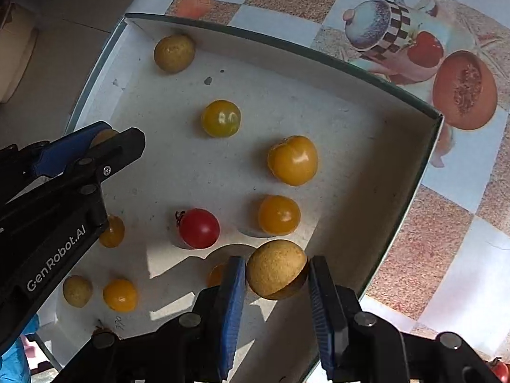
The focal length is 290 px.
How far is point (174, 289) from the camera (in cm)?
16.7
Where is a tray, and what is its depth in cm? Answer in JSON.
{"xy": [372, 133], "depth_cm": 14.5}
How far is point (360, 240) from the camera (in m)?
0.143
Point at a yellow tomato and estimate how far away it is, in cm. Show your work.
Pixel: (294, 159)
Edges: (273, 174), (315, 148)
Size in pixels = sqrt((315 - 273)^2 + (174 - 148)^2) = 49 px
Physical size ≈ 2.3 cm
Distance from the camera = focal length * physical size / size in pixels = 290 * 2.3 / 49 = 13.6 cm
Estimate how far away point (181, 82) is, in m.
0.176
